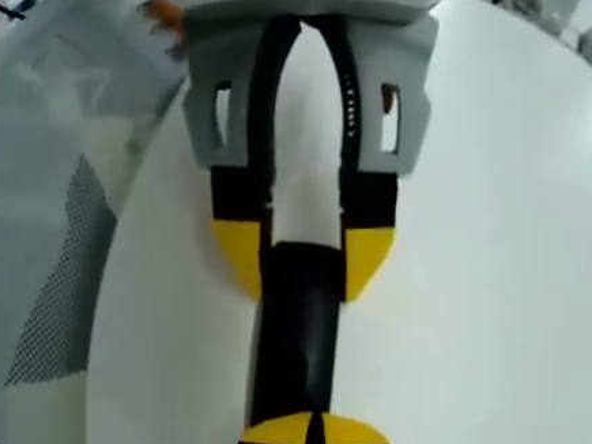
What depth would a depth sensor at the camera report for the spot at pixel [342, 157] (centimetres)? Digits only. 10.9
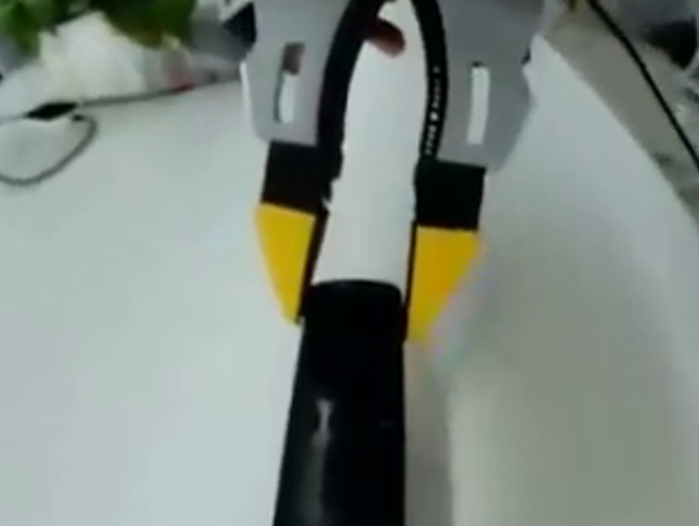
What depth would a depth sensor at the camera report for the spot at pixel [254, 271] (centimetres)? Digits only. 27.7
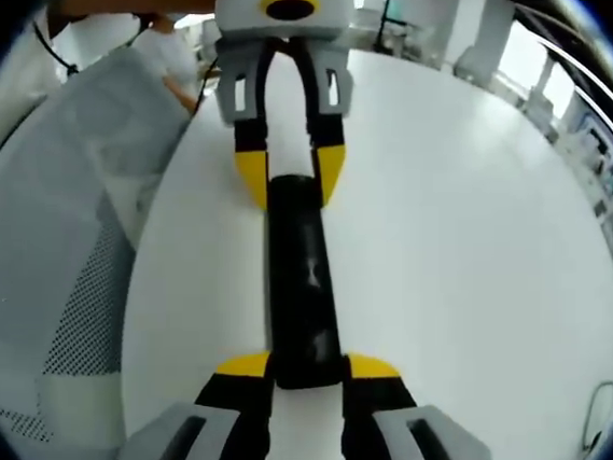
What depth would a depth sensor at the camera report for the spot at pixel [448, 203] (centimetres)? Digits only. 19.0
